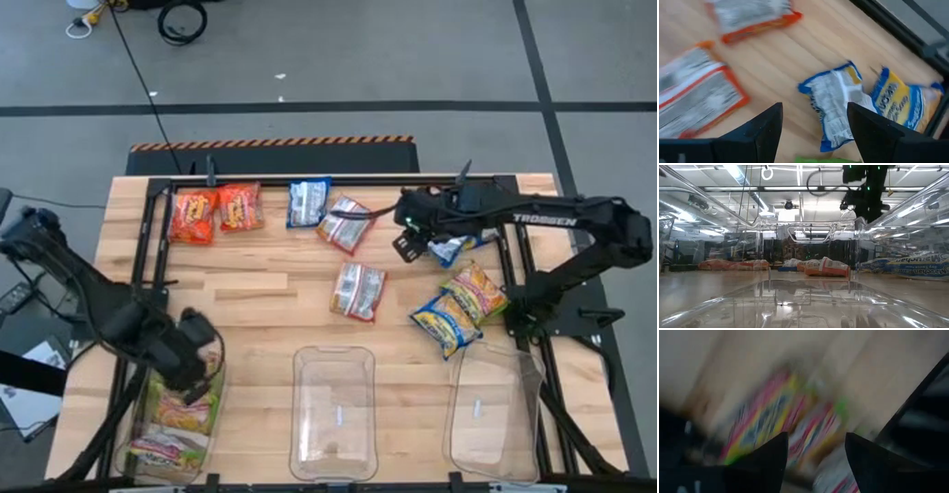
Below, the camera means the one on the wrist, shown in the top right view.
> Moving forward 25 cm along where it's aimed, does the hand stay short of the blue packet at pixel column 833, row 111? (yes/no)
No.
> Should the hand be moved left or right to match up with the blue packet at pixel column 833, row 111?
Right.
